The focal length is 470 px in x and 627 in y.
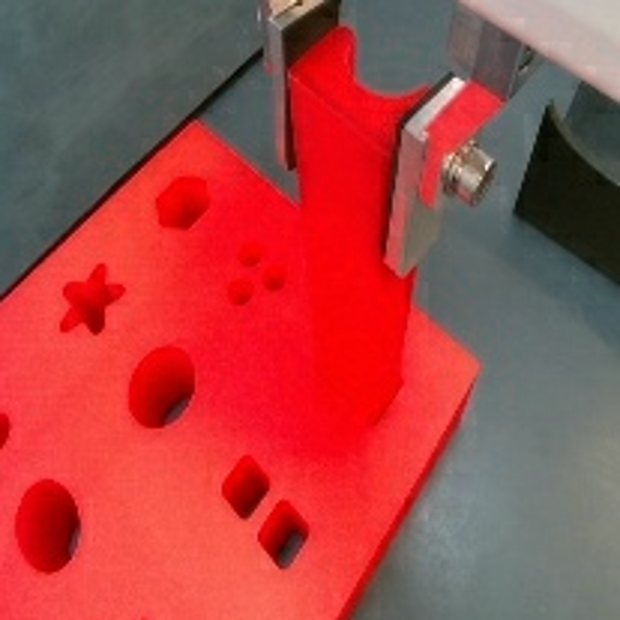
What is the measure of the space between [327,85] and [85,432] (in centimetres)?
18.8

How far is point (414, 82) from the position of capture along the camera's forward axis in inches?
15.71

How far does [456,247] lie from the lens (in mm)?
325

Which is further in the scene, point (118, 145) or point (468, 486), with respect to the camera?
point (118, 145)

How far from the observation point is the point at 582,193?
0.285 m

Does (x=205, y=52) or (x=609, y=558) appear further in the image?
(x=205, y=52)

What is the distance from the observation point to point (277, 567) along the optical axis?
20.5 cm

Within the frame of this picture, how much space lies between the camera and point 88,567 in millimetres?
212

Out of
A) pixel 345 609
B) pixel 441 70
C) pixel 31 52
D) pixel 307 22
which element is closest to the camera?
pixel 307 22

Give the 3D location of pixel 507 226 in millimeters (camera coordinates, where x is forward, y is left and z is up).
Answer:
(328, -141, 45)

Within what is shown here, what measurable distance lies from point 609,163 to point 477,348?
0.542ft

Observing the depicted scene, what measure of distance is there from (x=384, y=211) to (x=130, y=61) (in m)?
0.332

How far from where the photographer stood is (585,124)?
1.139 feet

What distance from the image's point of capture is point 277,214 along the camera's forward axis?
0.286 metres

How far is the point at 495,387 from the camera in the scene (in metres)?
0.280

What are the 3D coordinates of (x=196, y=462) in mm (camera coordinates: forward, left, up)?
(227, 54, -54)

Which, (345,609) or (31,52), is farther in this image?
(31,52)

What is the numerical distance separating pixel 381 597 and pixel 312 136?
18.7 centimetres

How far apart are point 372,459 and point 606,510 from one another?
13.5cm

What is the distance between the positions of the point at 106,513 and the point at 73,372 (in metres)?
0.064

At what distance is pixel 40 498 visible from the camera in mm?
237

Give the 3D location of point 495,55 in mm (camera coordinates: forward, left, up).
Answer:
(94, -39, 40)

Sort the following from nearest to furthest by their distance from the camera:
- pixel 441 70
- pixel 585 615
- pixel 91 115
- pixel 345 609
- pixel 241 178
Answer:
1. pixel 345 609
2. pixel 585 615
3. pixel 241 178
4. pixel 91 115
5. pixel 441 70
